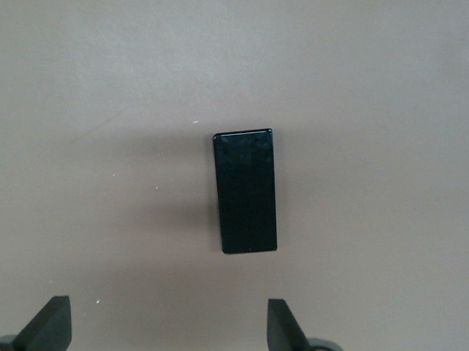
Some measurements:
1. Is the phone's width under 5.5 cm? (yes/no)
No.
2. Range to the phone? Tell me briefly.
Roughly 40.3 cm from the viewpoint.
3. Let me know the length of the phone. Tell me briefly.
15.6 cm end to end.
